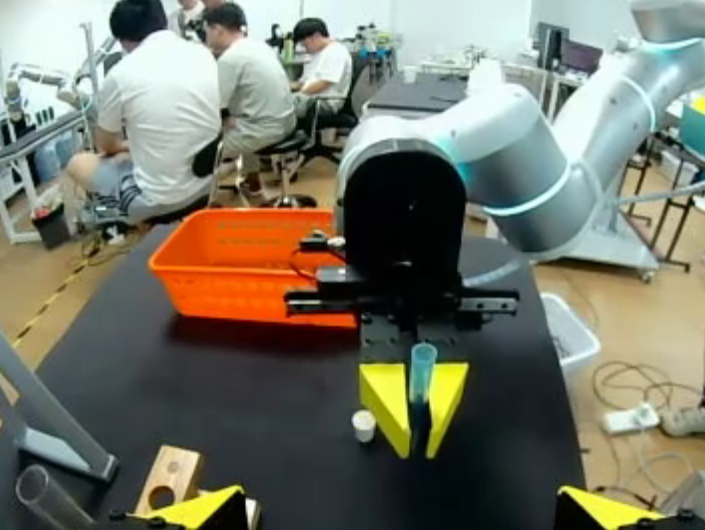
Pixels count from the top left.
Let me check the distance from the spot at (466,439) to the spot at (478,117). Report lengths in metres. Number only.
0.298
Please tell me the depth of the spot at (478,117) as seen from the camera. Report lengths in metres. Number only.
0.322
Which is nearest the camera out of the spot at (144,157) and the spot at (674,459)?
spot at (674,459)
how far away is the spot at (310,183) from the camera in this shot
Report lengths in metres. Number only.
2.858
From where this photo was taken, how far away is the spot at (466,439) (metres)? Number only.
0.378
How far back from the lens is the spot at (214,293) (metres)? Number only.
0.505
